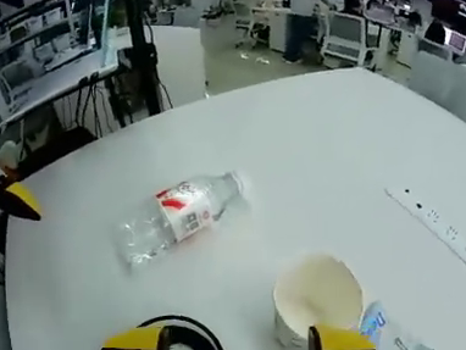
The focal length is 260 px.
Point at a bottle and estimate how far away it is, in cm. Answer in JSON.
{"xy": [183, 209], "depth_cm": 27.4}
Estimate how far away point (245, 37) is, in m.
3.936
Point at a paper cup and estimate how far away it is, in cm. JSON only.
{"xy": [319, 293], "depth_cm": 19.5}
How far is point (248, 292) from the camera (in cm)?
26.0
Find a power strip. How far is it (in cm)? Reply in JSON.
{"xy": [443, 229], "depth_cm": 29.1}
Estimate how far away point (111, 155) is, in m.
0.444
